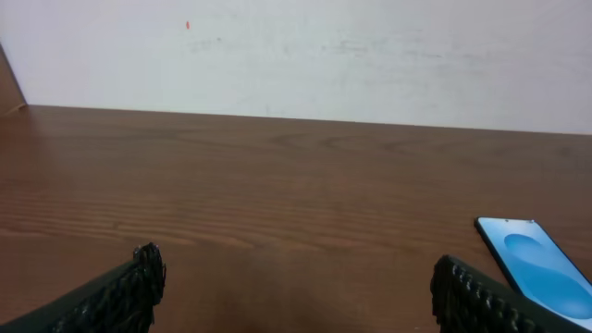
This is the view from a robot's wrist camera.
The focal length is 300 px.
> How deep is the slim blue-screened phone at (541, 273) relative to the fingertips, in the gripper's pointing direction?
15.0 cm.
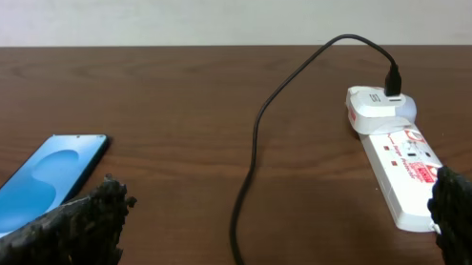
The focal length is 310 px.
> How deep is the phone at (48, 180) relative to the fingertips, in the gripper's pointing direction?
16.9 cm.
